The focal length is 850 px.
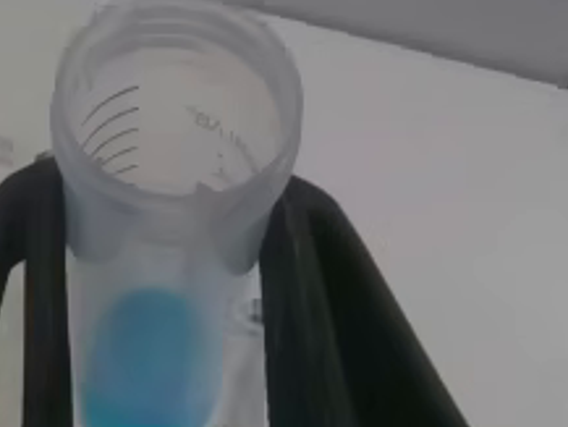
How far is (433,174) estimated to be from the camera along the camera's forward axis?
1.259 ft

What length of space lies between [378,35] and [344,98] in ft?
0.151

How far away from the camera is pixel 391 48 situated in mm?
430

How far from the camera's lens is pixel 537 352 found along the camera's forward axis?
0.338m

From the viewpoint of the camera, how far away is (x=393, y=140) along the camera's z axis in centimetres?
39.3

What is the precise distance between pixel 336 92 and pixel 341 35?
0.132ft

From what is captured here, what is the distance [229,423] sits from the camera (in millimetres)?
290

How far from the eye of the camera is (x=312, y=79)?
40.7 centimetres

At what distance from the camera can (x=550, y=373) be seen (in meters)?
0.334

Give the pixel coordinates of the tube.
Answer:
(153, 344)

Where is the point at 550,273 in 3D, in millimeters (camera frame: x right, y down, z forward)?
(101, 24, 363)

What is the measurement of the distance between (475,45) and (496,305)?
0.450ft

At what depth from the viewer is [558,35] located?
415mm

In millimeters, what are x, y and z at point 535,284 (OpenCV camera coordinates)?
(94, 28, 357)
